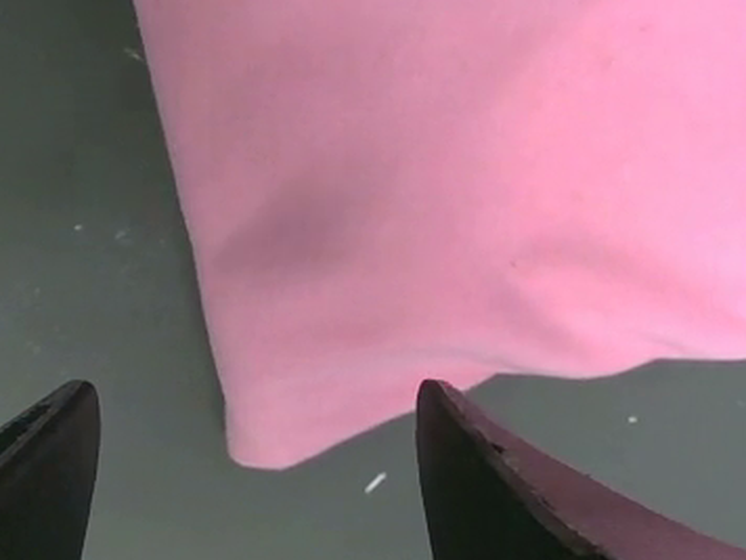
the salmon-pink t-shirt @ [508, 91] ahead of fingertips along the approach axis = 6.4 centimeters
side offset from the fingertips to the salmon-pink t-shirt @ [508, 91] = 5.4 centimeters to the right
